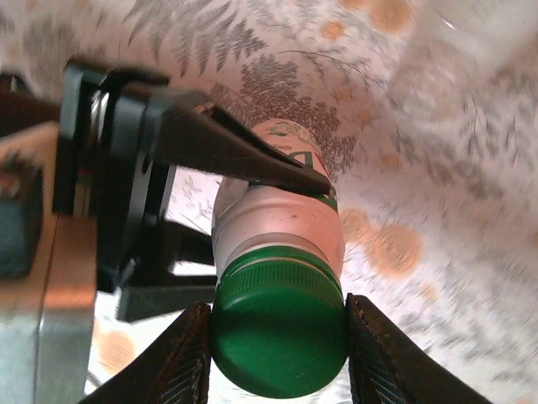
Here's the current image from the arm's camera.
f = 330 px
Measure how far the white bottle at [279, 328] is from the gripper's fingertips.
1.2 cm
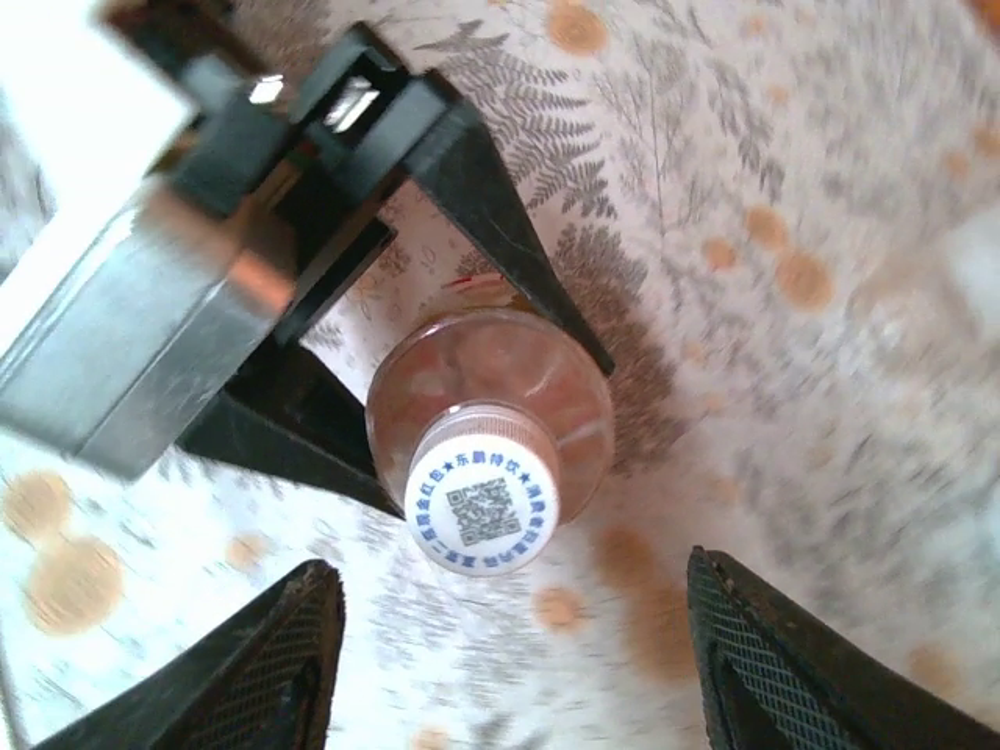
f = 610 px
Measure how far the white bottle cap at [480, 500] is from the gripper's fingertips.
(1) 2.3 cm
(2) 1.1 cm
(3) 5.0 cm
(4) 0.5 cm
(1)
